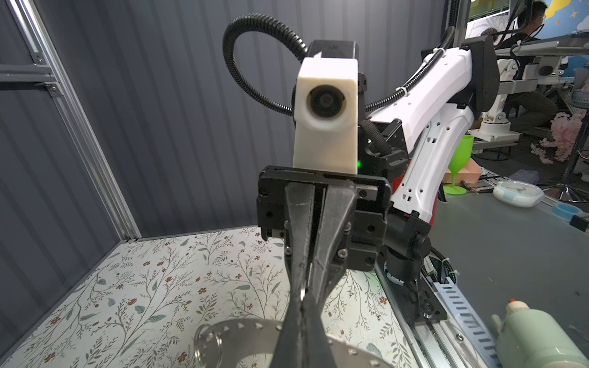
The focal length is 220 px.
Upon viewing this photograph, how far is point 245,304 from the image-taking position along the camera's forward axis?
450mm

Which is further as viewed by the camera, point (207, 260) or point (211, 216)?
point (211, 216)

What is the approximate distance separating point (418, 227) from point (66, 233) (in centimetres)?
81.2

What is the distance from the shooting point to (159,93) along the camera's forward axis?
598 millimetres

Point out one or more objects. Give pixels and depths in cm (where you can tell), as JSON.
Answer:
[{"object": "small wire ring", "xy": [207, 345]}, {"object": "pale green bottle", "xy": [541, 345], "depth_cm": 24.8}]

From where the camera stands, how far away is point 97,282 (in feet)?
1.815

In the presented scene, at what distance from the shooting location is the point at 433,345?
0.344 m

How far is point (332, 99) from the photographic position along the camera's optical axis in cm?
12.8

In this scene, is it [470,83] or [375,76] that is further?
[375,76]

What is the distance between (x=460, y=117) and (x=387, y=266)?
0.292 m

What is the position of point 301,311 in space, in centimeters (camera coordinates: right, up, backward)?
(0.3, -4.4, -8.2)

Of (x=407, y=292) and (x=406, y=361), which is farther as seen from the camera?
(x=407, y=292)

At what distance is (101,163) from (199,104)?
33.8 cm

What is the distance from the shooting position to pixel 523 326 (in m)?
0.270

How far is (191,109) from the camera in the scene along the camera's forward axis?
61.6 cm

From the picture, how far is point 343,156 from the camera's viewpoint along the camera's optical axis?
15.9 centimetres

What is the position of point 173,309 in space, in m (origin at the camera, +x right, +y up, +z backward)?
(-0.246, -0.240, -0.462)

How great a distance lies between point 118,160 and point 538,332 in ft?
3.084
